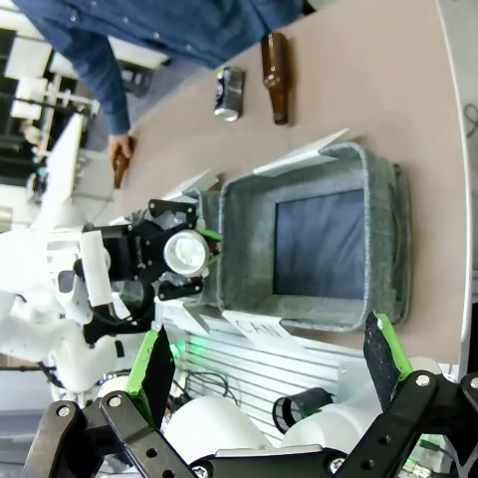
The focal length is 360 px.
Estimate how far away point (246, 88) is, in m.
0.735
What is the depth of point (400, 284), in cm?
42.8
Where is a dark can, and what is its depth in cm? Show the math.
Pixel: (227, 94)
Edge pixels: (216, 92), (243, 95)
Size in pixels = √((243 − 216)² + (95 − 92)²) = 27 px
Actual size ≈ 5.8 cm
Depth = focal length × actual size / size in pixels = 360 × 5.8 / 27 = 77.3 cm
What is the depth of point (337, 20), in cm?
55.4
